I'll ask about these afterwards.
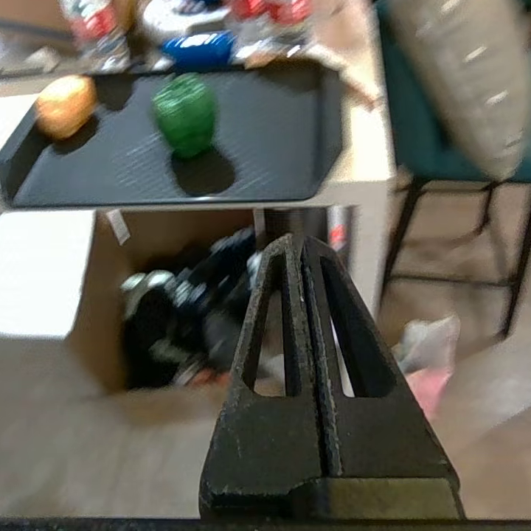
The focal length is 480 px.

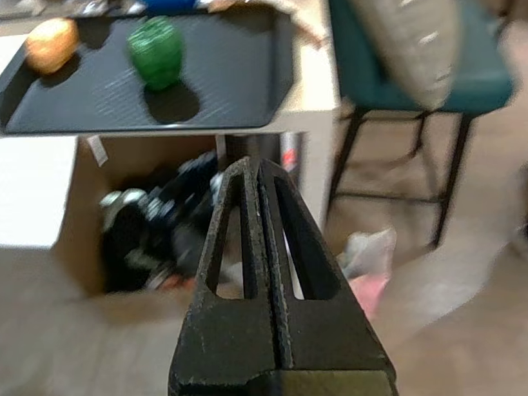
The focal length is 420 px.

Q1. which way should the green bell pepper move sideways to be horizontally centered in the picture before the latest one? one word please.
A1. right

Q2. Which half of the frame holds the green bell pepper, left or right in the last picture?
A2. left

